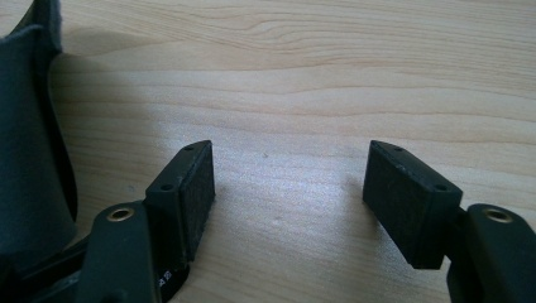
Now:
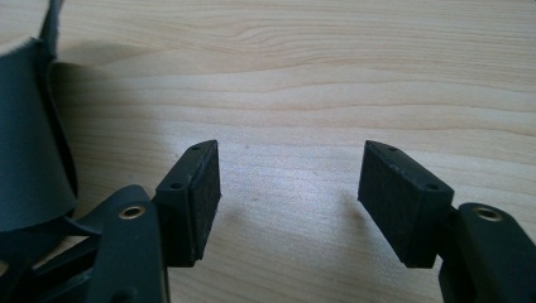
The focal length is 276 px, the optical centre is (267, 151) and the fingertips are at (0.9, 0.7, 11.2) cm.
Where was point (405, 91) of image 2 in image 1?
[434, 99]
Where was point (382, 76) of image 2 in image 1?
[409, 81]
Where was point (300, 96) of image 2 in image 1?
[322, 100]
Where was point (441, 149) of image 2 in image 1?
[478, 165]
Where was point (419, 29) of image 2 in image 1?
[444, 31]
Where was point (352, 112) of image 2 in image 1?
[379, 120]
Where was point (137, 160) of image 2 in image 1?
[139, 169]
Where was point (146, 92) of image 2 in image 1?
[147, 89]
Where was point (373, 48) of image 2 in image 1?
[398, 50]
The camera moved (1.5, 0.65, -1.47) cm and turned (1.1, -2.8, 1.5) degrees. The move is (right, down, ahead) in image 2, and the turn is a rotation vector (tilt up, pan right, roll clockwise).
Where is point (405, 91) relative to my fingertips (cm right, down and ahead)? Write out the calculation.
Same point in image 1: (434, 99)
Lens distortion: small
With the camera's turn undone = (434, 99) rotated by (-1.1, 2.8, -1.5) degrees = (451, 98)
Parallax in x = 451 - 405 = 46 px
Pixels from centre = 451 - 267 = 184 px
Depth = (focal length * move right - pixels from centre * move ahead) / parallax = (276 * 1.5 - 184 * (-1.47)) / 46 = (414 - (-270.48)) / 46 = 684.48 / 46 = 14.9 cm
Right of the camera = (x - centre x) * depth / focal length = (405 - 267) * 14.9 / 276 = 7.5 cm
Down from the camera = (y - centre y) * depth / focal length = (91 - 151) * 14.9 / 276 = -3.2 cm
Offset = (right, down, depth) - fingertips = (7.5, -3.2, 14.9) - (0.9, 0.7, 11.2) = (6.6, -3.9, 3.7) cm
Between the fingers? no
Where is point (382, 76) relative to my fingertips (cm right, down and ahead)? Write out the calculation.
Same point in image 1: (409, 81)
Lens distortion: small
With the camera's turn undone = (409, 81) rotated by (-1.1, 2.8, -1.5) degrees = (424, 81)
Parallax in x = 424 - 382 = 42 px
Pixels from centre = 424 - 267 = 157 px
Depth = (focal length * move right - pixels from centre * move ahead) / parallax = (276 * 1.5 - 157 * (-1.47)) / 42 = (414 - (-230.79)) / 42 = 644.79 / 42 = 15.4 cm
Right of the camera = (x - centre x) * depth / focal length = (382 - 267) * 15.4 / 276 = 6.4 cm
Down from the camera = (y - centre y) * depth / focal length = (76 - 151) * 15.4 / 276 = -4.2 cm
Offset = (right, down, depth) - fingertips = (6.4, -4.2, 15.4) - (0.9, 0.7, 11.2) = (5.5, -4.9, 4.2) cm
Between the fingers? no
